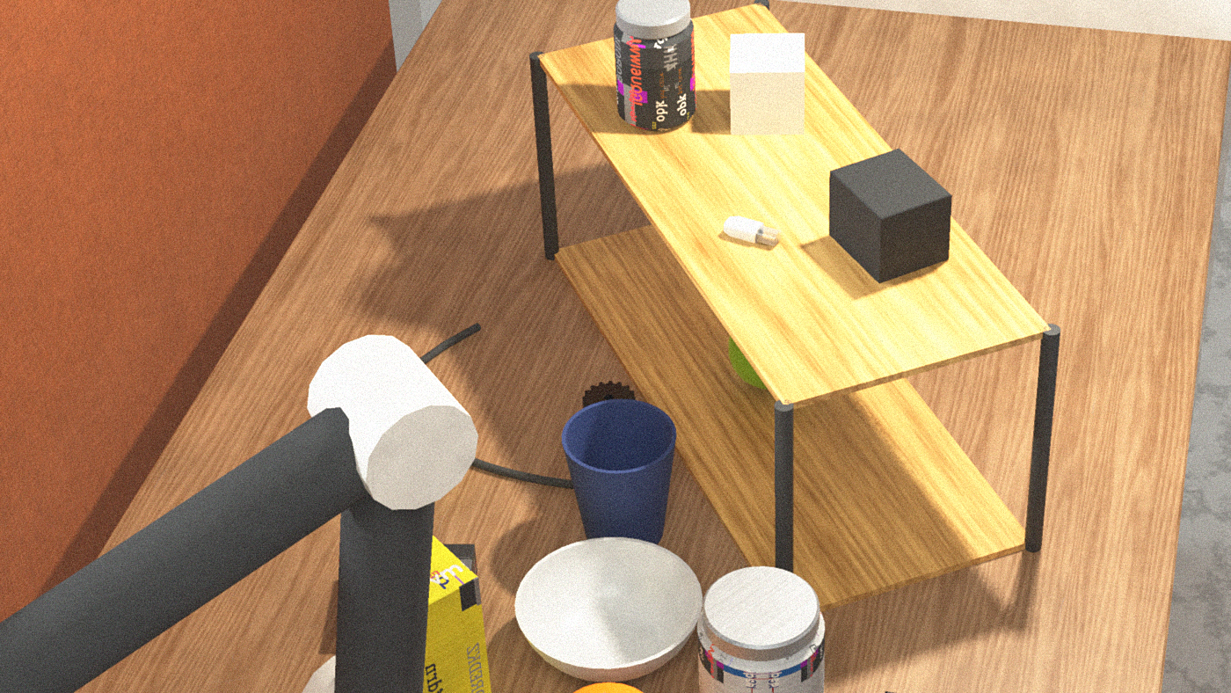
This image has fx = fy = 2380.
distance from camera to the plug at (751, 230): 175 cm.
the point at (736, 612) camera range: 158 cm.
the jar at (761, 634) z-depth: 156 cm.
the point at (463, 600) minus the point at (96, 573) depth: 26 cm.
viewer distance to the point at (1113, 481): 184 cm.
